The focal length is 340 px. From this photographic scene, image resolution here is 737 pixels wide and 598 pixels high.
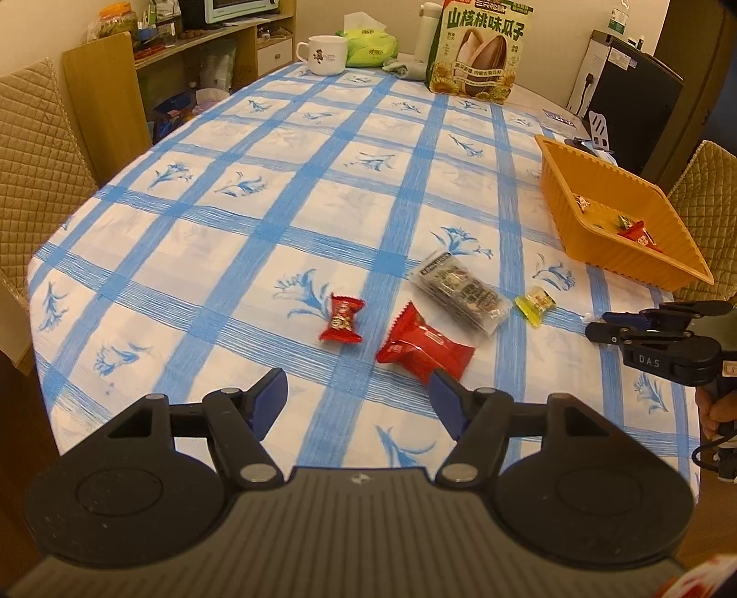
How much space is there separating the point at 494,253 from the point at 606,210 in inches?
11.28

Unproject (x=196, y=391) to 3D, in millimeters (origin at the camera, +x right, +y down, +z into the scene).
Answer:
(-118, 73, 222)

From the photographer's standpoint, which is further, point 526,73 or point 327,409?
point 526,73

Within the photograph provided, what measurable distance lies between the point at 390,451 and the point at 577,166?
1.562 ft

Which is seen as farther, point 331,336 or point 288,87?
point 288,87

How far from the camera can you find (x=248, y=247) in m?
0.311

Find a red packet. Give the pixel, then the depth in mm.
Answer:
[422,347], 230 mm

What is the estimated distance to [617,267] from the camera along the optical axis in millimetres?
335

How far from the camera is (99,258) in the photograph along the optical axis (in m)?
0.286

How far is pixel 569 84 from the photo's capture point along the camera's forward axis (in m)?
1.004

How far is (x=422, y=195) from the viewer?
384 millimetres

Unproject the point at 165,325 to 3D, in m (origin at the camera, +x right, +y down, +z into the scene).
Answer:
(-0.160, 0.029, 0.251)

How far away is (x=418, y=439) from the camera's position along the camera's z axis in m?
0.219

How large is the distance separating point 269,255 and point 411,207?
0.163 meters

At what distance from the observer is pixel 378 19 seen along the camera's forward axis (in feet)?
3.627

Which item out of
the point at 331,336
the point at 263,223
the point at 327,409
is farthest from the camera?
the point at 263,223

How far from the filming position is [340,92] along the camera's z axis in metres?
0.579

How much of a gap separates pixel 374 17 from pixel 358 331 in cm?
144.8
